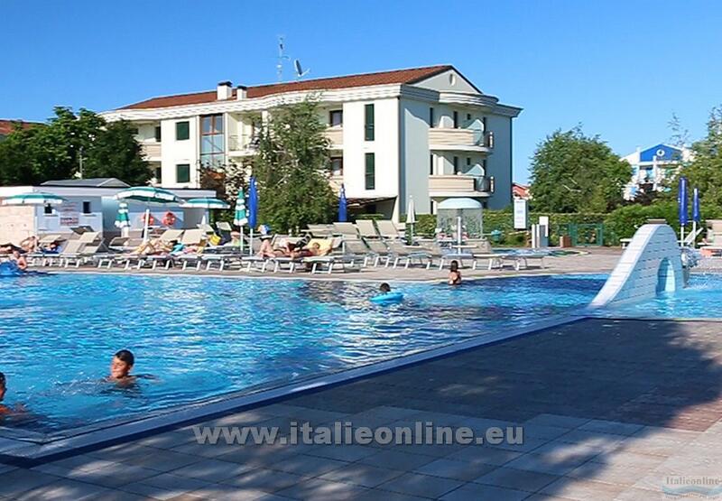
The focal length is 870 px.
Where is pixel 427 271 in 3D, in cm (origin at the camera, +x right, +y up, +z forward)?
(186, -58, 2447)

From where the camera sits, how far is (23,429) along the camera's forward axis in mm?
7398

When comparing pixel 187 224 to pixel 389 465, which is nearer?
pixel 389 465

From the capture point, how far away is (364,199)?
4719cm

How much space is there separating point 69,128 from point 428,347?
51.4 m

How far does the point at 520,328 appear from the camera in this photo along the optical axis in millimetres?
12078

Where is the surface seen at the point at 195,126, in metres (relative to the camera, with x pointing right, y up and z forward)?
(-10.19, 7.61, 53.69)

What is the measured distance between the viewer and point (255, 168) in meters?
44.4

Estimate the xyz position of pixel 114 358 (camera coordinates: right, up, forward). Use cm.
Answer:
(-283, -124, 1001)

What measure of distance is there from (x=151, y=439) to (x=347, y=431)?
142 centimetres

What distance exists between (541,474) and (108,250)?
2774 cm

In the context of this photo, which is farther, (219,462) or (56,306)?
(56,306)

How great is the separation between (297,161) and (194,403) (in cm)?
3586

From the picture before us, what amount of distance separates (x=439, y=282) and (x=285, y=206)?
23.1 m

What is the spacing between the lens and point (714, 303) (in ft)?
56.2

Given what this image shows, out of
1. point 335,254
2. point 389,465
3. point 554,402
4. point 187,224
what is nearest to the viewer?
point 389,465

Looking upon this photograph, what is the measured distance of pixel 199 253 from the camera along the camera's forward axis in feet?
90.2

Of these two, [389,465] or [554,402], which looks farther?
[554,402]

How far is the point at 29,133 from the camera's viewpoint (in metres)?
58.3

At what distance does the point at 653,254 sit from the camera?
17.6m

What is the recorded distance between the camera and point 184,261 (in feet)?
88.7

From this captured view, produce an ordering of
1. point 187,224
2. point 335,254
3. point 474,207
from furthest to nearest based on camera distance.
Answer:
1. point 187,224
2. point 474,207
3. point 335,254

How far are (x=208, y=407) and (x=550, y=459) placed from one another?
2.98 metres
